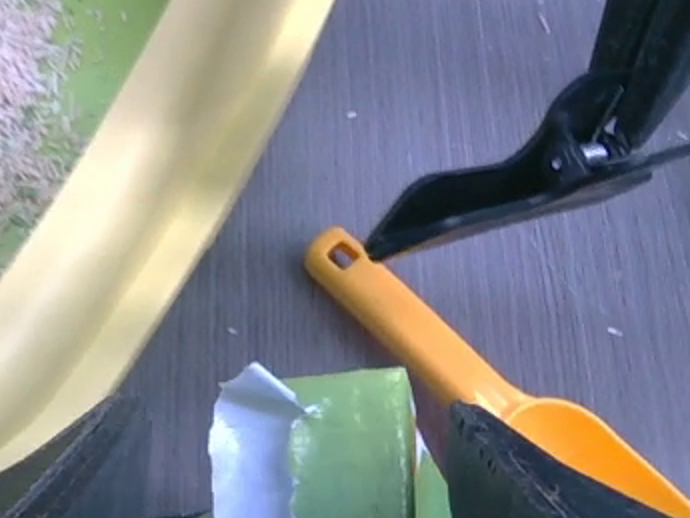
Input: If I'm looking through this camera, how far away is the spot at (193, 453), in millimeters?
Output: Around 306mm.
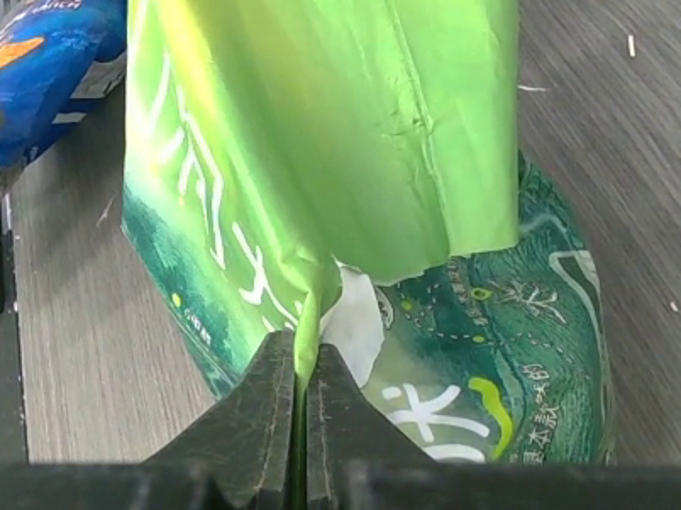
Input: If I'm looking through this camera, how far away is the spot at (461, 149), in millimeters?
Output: Around 167mm.
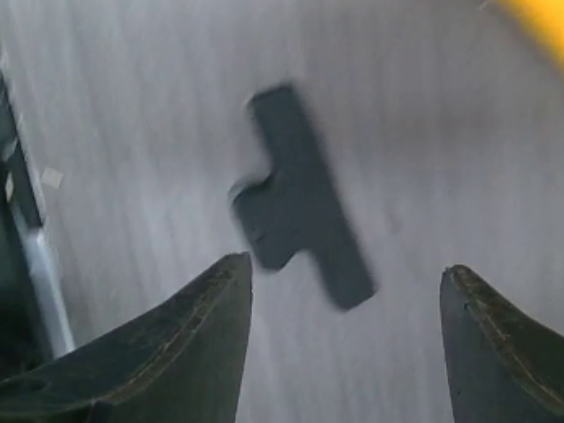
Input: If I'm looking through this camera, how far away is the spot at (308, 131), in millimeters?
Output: Around 264mm.
